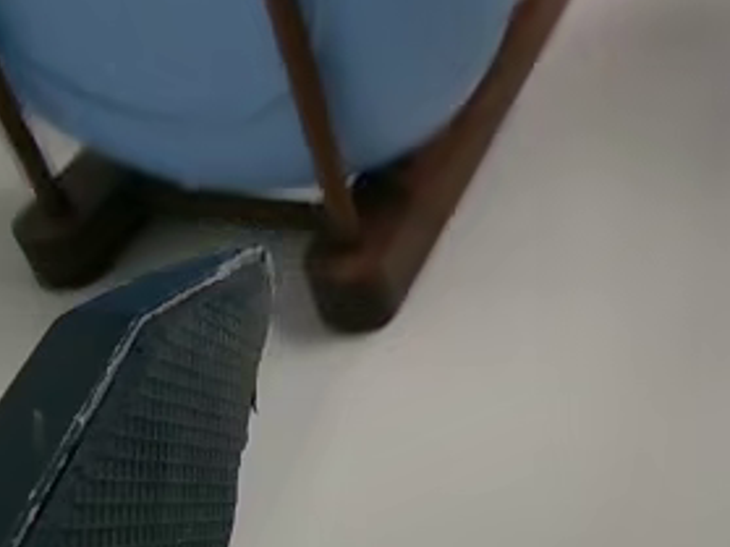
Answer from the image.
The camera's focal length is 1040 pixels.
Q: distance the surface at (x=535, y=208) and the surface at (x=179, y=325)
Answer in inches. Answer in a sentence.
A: The distance is about 8.8 inches.
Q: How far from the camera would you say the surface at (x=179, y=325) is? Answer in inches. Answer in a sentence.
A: The surface at (x=179, y=325) sits about 3.3 inches away.
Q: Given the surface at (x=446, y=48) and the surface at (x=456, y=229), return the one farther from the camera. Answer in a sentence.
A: I think the surface at (x=456, y=229).
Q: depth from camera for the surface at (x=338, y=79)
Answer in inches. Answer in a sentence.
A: That's 9.7 inches.
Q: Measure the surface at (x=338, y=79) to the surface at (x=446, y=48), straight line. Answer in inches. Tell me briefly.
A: Roughly 1.0 inches.
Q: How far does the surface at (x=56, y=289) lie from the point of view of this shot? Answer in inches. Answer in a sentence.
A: I'd estimate 12.5 inches.
